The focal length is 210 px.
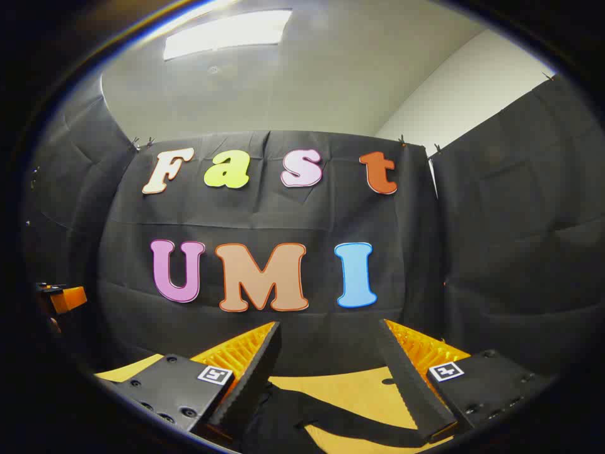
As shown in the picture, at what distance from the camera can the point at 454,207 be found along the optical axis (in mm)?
842

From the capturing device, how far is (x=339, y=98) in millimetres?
1883

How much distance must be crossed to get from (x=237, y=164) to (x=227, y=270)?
1.787ft

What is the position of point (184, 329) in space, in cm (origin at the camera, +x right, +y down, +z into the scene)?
(-50.7, 45.8, 65.8)

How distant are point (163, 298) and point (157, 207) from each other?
1.584 feet

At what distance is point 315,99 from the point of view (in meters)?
1.907

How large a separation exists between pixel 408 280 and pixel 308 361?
0.566 meters

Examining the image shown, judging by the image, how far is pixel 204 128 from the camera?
1920 millimetres

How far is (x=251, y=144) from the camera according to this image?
97.4cm

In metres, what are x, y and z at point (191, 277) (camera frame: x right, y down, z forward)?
(-0.457, 0.217, 0.732)

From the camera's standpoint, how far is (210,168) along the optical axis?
898mm

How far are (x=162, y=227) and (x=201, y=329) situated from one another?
0.534 m

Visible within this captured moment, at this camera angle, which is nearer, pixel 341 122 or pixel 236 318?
pixel 236 318

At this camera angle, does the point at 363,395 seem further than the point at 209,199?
No

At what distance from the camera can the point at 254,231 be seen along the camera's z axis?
810 mm

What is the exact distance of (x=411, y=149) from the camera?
1.065 metres

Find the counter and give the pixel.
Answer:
[360, 387]

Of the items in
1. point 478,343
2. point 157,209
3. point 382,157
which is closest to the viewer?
point 478,343
